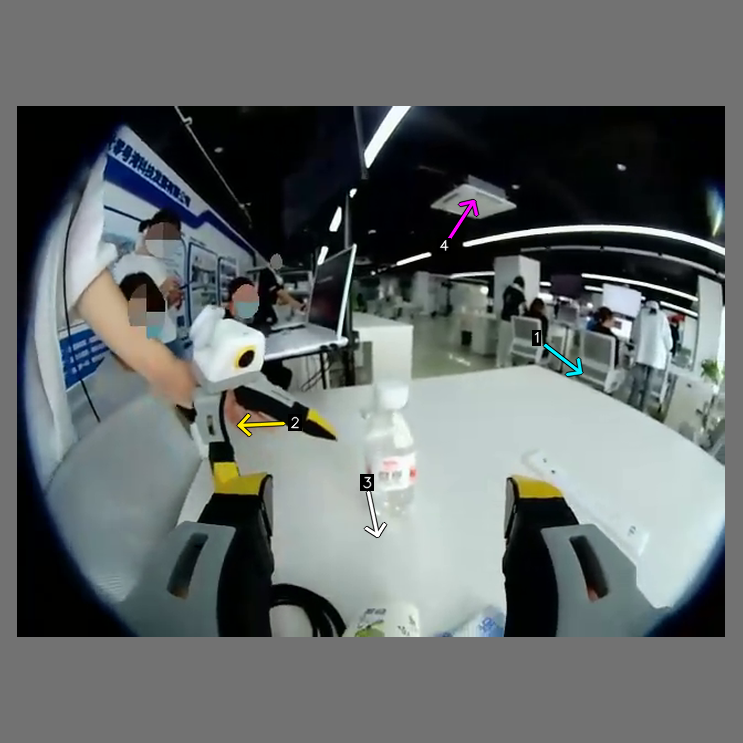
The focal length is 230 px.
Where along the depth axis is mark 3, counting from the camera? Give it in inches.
9.2in

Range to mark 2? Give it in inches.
10.3in

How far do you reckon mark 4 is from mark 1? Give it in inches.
100.5in

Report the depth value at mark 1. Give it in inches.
74.9in

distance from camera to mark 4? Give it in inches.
93.5in

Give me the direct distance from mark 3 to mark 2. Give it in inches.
8.8in

